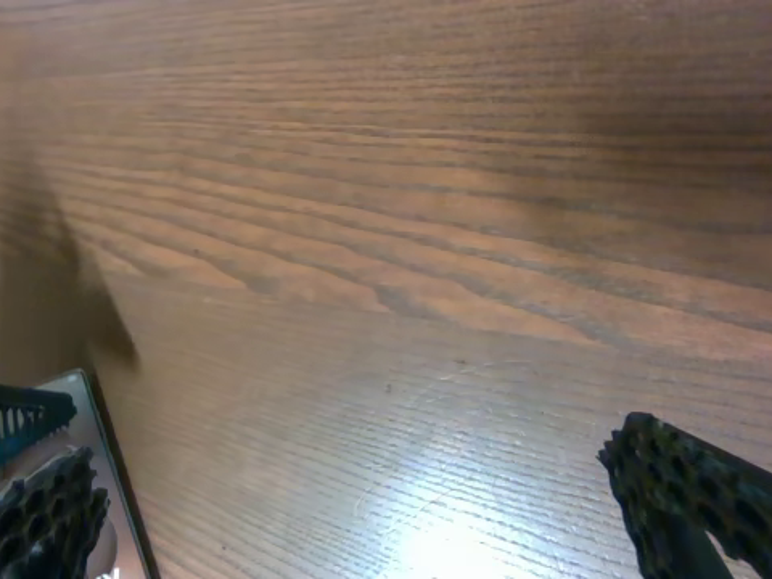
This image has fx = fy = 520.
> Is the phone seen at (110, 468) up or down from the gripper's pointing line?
down
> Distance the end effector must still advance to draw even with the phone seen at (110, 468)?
7.0 inches
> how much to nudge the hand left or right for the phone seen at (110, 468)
5.6 inches left
